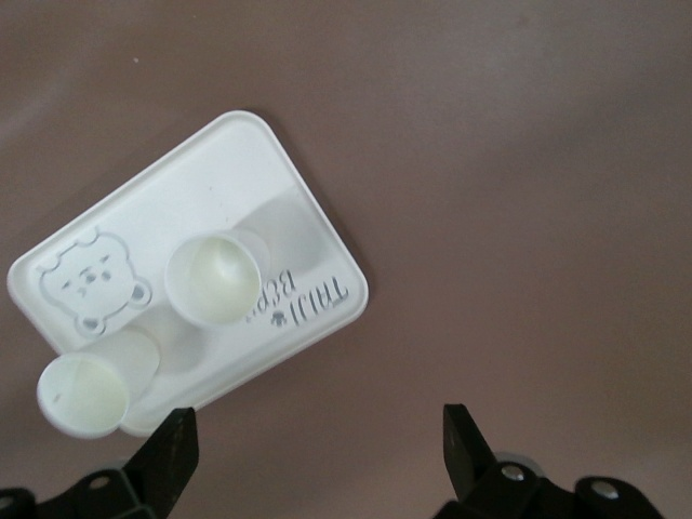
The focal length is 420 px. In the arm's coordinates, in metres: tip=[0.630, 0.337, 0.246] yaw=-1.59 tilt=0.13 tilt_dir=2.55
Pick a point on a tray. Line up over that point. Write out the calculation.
Tray: at (223, 162)
Spot straight below the gripper: (352, 267)
Error right in the picture ≈ -0.118 m
Error up in the picture ≈ 0.099 m
Picture right, in the arm's axes = (cos(yaw), sin(yaw)) = (cos(-1.59), sin(-1.59)) = (-0.019, -1.000)
Picture up, in the arm's axes = (-sin(yaw), cos(yaw)) = (1.000, -0.019)
Move = error right * picture right + error up * picture up = -0.118 * (-0.019, -1.000) + 0.099 * (1.000, -0.019) = (0.101, 0.116) m
Target = tip + move = (0.630, 0.337) + (0.101, 0.116) = (0.731, 0.453) m
Length of the move = sqrt(0.101^2 + 0.116^2) = 0.154 m
Already lined up (within 0.02 m)? 0.154 >= 0.02, so no
